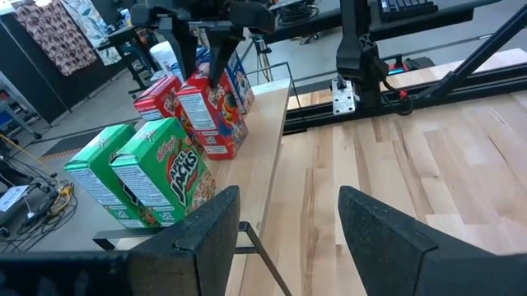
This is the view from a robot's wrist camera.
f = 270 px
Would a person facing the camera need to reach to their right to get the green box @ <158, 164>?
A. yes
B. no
A.
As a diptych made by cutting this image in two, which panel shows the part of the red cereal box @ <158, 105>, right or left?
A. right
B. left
B.
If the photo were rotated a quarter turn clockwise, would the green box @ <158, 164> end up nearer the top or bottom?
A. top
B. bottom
A.
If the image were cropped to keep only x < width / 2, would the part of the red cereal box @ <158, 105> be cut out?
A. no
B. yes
A.
